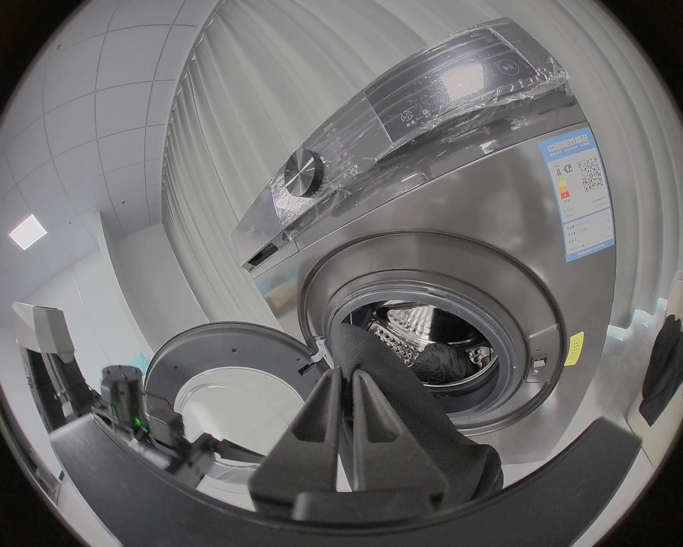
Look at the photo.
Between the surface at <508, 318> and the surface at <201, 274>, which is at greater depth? surface at <201, 274>
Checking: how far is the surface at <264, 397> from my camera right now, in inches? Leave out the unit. 11.6
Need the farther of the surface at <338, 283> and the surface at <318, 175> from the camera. surface at <338, 283>
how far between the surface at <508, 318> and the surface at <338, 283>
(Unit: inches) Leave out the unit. 9.2
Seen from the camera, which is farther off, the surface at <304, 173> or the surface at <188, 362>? surface at <188, 362>
